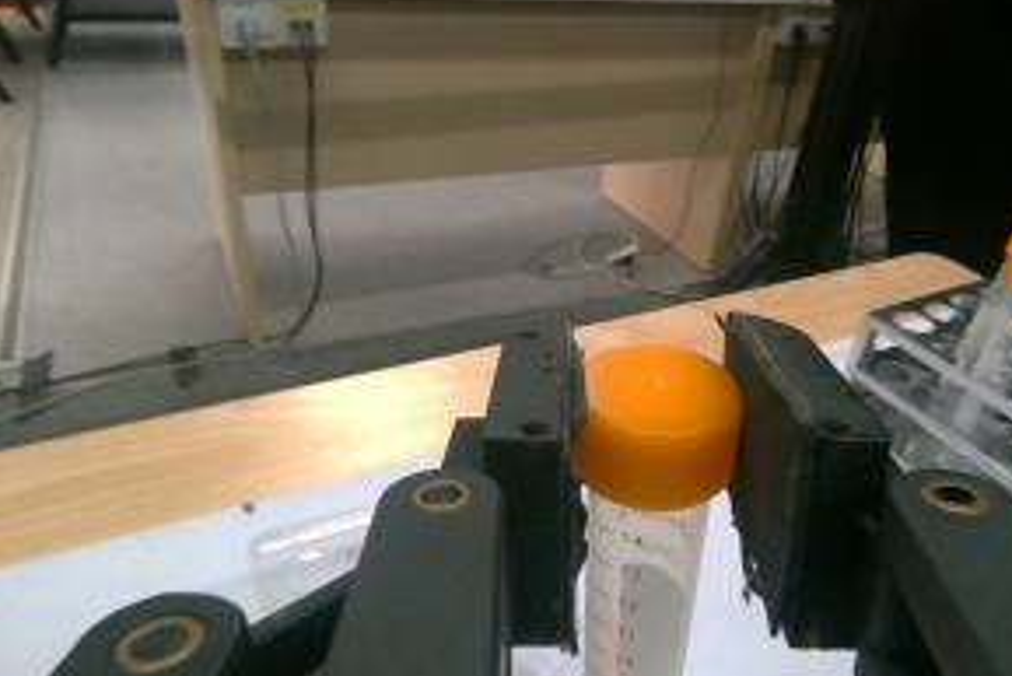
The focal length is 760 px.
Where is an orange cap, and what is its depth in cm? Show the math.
Location: (656, 446)
Endpoints: (588, 419), (738, 436)
Span in pixels = √((738 − 588)² + (436 − 419)²) = 151 px
Actual span ≈ 1.9 cm
Distance = focal length × actual span / span in pixels = 760 × 1.9 / 151 = 9.6 cm
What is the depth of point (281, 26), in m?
1.272
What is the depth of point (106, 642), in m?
0.057
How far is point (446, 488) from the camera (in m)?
0.073
